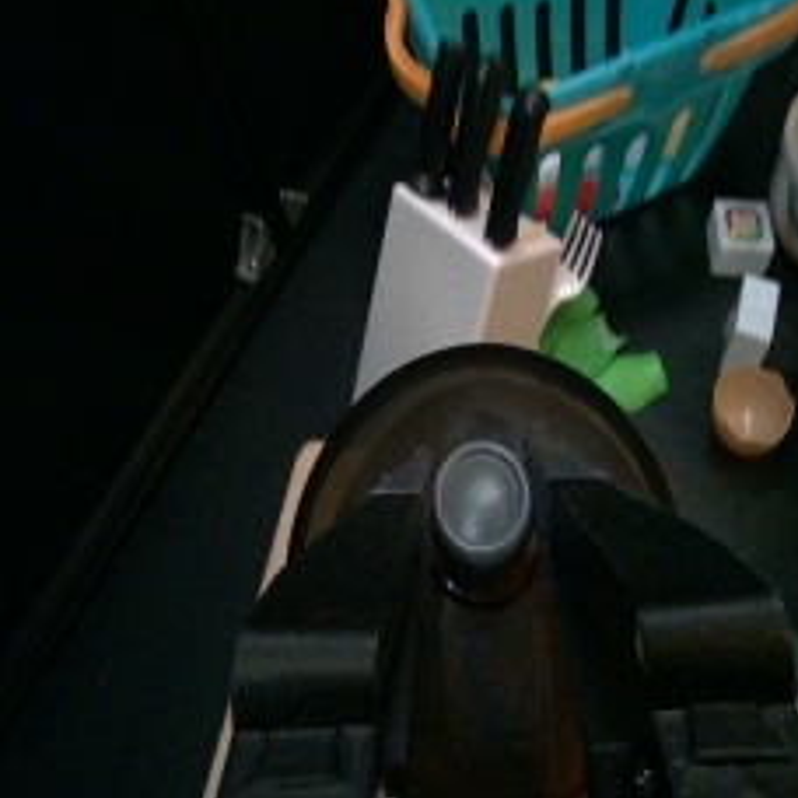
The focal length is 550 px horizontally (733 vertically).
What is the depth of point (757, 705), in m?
0.069
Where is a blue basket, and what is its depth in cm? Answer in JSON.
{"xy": [631, 99], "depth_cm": 32.5}
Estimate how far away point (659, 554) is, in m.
0.080
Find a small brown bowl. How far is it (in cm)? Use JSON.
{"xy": [754, 407], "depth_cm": 33.9}
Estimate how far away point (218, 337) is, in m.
0.409
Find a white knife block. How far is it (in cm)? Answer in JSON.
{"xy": [439, 281], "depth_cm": 27.4}
